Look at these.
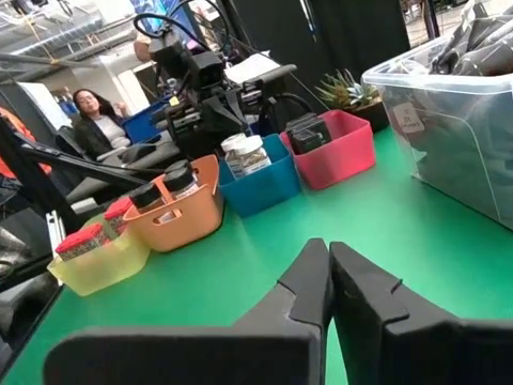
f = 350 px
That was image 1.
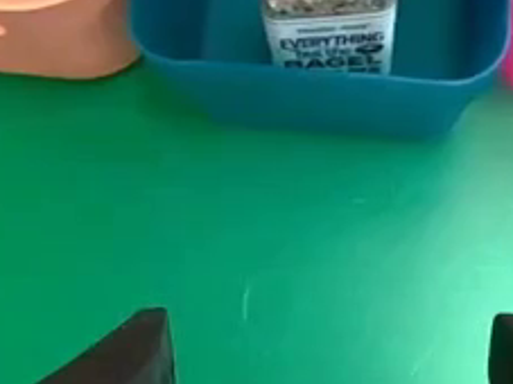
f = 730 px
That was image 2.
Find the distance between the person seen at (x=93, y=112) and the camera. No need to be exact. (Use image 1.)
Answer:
Around 3539 mm.
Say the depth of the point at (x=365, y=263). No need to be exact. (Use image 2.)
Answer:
Around 285 mm.
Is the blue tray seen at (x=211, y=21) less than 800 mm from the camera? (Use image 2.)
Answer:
Yes.
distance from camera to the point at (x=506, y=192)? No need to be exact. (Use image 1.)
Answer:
Around 265 mm.
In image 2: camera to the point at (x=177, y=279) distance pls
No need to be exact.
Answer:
Around 292 mm.
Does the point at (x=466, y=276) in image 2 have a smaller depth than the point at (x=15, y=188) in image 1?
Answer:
Yes.
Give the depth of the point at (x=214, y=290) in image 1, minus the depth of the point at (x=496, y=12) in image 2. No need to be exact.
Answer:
181 mm.
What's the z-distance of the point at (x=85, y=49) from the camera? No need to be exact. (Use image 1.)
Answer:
Around 4436 mm.
